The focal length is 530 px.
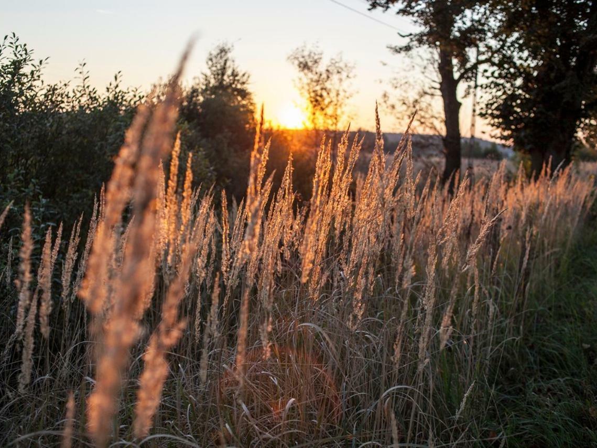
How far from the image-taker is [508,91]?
1404 centimetres

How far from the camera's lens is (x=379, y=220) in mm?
2427

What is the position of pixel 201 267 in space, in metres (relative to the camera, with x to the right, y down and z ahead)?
(-0.42, 0.19, 2.32)

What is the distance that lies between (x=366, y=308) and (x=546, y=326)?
256 centimetres

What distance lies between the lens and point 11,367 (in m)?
3.12

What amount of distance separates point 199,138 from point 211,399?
28.4 feet

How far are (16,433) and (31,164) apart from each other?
3.54m

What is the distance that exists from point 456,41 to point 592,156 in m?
41.2

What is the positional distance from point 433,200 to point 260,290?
2.14m

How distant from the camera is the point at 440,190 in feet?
18.1

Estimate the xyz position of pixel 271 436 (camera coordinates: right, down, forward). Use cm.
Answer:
(-10, 74, 186)

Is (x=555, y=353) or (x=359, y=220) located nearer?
(x=359, y=220)

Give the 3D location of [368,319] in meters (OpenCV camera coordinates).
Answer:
(0.35, 0.48, 2.67)

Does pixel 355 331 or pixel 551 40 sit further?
pixel 551 40

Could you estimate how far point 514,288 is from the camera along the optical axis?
191 inches

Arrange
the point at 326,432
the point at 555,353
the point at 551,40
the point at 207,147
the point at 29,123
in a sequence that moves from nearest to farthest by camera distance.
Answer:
the point at 326,432 < the point at 555,353 < the point at 29,123 < the point at 207,147 < the point at 551,40

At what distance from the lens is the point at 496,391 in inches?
125

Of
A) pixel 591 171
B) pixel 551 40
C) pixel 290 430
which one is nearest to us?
pixel 290 430

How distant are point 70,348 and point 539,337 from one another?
3.57 metres

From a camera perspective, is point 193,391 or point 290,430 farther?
point 193,391

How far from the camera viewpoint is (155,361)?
94cm

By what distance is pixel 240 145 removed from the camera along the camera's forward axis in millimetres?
12096

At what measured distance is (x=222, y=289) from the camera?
12.6 ft
